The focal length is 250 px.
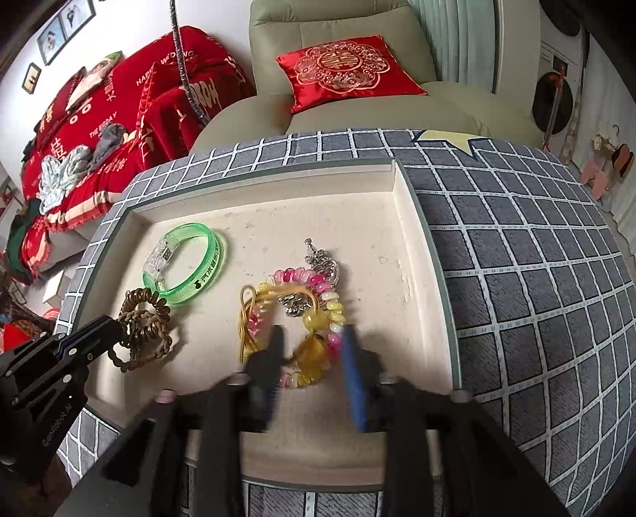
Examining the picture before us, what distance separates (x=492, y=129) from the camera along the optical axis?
0.402 meters

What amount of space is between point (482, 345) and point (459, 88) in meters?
0.869

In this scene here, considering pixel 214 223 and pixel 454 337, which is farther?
pixel 214 223

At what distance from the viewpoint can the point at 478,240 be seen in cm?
16.0

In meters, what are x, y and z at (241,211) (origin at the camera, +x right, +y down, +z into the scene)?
(-0.064, -0.056, 0.214)

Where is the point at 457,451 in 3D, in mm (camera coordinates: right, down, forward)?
(36, 45, 40)

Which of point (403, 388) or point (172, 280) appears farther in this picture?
point (172, 280)

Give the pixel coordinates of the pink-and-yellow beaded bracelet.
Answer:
(306, 314)

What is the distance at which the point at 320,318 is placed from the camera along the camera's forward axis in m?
0.134

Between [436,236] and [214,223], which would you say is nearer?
[436,236]

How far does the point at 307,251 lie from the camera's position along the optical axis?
0.576 feet

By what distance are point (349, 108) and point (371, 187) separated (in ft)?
1.593

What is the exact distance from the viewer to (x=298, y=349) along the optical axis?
128 mm

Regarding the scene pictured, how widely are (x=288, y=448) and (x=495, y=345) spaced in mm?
139

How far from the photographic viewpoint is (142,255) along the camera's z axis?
0.700 feet

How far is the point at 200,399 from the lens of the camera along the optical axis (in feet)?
0.213

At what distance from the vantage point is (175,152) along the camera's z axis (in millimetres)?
652

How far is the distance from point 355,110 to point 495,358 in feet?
2.002
